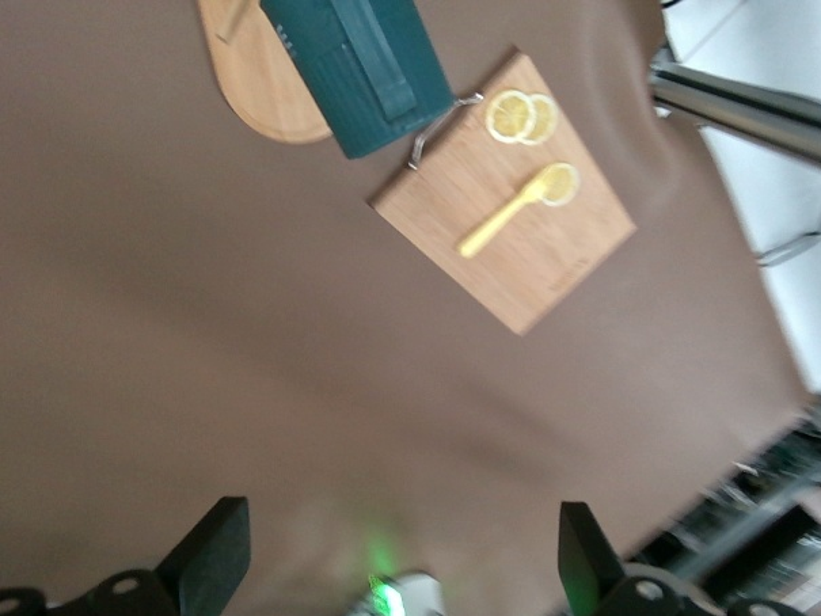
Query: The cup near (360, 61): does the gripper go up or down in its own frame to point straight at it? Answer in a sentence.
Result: It's up in the gripper's frame.
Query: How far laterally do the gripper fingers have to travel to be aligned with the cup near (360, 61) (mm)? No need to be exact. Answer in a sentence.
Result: It's 30 mm left.
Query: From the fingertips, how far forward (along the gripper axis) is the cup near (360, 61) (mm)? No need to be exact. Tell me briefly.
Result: Looks like 120 mm.
